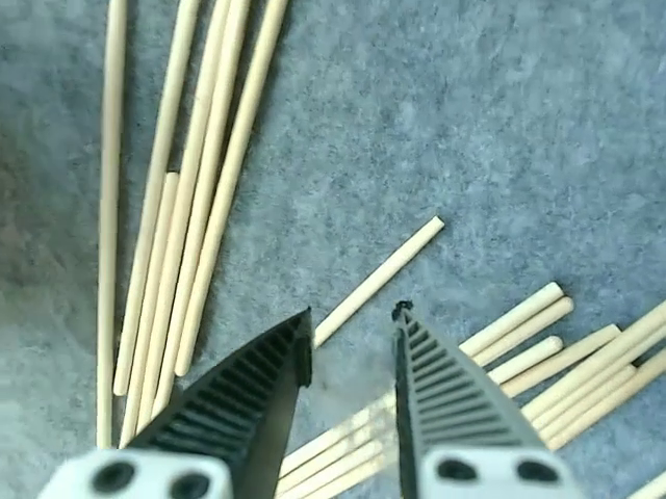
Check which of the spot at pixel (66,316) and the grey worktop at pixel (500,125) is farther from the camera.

spot at pixel (66,316)

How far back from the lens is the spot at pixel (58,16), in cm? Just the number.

16.4

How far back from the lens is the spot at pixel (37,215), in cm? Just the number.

18.5

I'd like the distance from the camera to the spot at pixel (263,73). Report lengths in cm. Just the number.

15.5

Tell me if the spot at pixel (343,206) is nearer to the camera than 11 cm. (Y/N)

N.

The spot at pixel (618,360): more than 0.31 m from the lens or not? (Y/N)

N.

